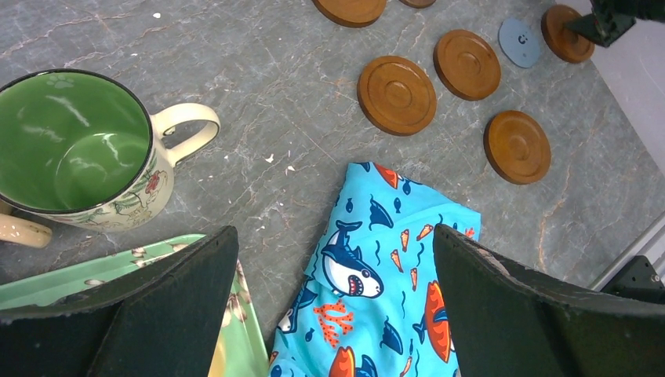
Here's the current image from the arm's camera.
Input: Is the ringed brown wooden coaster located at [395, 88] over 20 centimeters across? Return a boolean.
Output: False
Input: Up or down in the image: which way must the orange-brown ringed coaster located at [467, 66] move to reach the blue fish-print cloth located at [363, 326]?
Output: down
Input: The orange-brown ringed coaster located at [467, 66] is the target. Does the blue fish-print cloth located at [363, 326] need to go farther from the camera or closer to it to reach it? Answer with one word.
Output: farther
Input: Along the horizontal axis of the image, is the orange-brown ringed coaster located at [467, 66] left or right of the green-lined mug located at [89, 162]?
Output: right
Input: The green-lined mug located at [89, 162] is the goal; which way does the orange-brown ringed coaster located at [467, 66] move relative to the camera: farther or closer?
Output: closer
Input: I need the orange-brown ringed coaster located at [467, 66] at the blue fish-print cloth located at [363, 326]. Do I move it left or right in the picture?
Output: left
